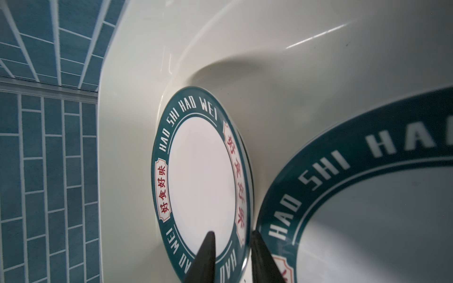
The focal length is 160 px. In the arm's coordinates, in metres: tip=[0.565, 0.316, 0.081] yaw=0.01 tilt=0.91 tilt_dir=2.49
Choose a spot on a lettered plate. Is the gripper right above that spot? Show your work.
Lettered plate: at (356, 215)
Spot straight below the gripper: (245, 228)
Gap right in the image ≈ 0.056 m
Gap up in the image ≈ 0.015 m
Image right, in the arm's axes = (cos(yaw), sin(yaw)) = (cos(0.01), sin(0.01)) = (1.000, 0.010)
Image up, in the arm's axes = (-sin(yaw), cos(yaw)) = (-0.010, 1.000)
Move = gap right × image right + gap up × image up = 0.056 × (1.000, 0.010) + 0.015 × (-0.010, 1.000) = (0.056, 0.016) m
Goal = tip + move = (0.565, 0.316) + (0.056, 0.016) = (0.621, 0.332) m
Distance to move = √(0.056² + 0.016²) = 0.058 m
Lined up (within 0.02 m)? 0.058 ≥ 0.02, so no
